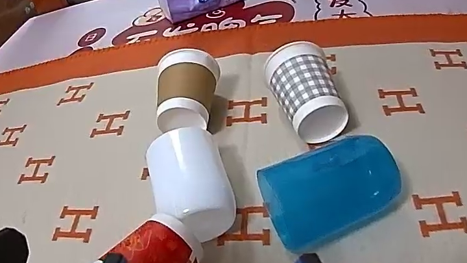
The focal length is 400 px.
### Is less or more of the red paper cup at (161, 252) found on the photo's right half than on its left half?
Less

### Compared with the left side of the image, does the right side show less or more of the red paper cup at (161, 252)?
Less

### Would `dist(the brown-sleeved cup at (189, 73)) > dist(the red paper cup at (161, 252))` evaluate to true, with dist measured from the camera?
Yes

